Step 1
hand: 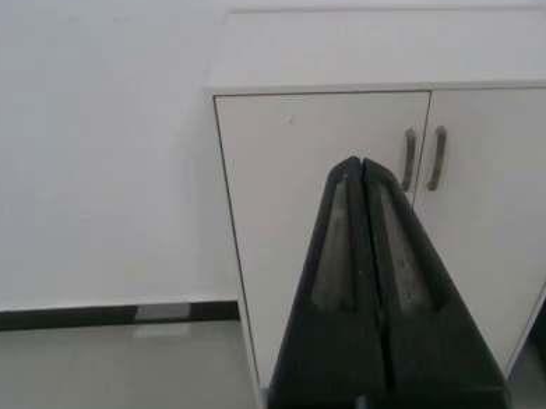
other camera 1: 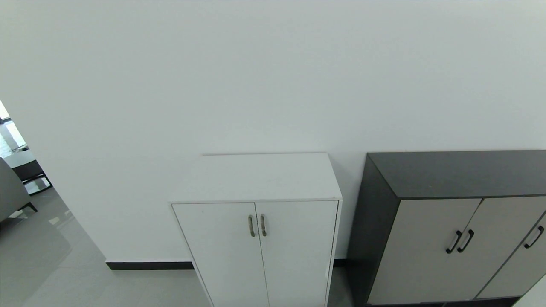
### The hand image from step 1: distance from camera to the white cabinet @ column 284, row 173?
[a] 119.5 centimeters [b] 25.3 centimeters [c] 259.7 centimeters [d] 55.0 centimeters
[d]

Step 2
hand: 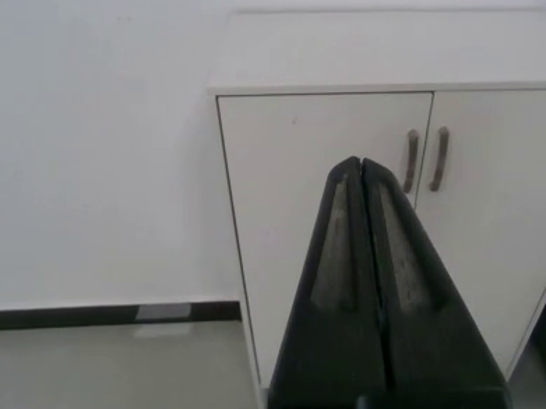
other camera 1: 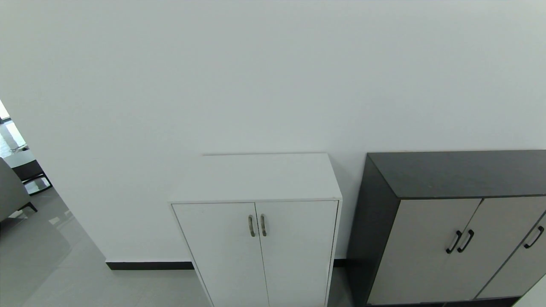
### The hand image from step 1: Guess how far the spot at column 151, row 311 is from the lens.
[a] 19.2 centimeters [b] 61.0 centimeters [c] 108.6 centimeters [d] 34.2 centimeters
[c]

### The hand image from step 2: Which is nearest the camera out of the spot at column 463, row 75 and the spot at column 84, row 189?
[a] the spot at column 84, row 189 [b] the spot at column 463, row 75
[b]

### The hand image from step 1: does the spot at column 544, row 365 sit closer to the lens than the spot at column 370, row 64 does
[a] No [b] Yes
[a]

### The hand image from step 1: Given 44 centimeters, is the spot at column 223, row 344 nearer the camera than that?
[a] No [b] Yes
[a]

